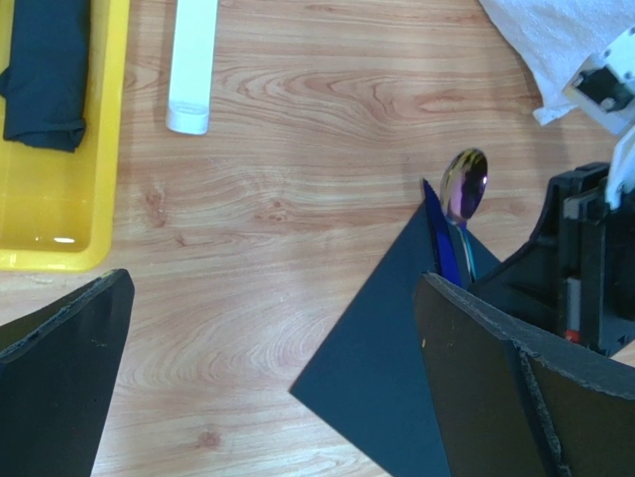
fingertips → the iridescent spoon located at <466, 175> (centimeters) = 24.9
lateral move to align with the dark cloth located at <41, 81> (centimeters) = left by 15.1
the dark cloth located at <41, 81> offset from fingertips along pointing direction (centimeters) = 19.2
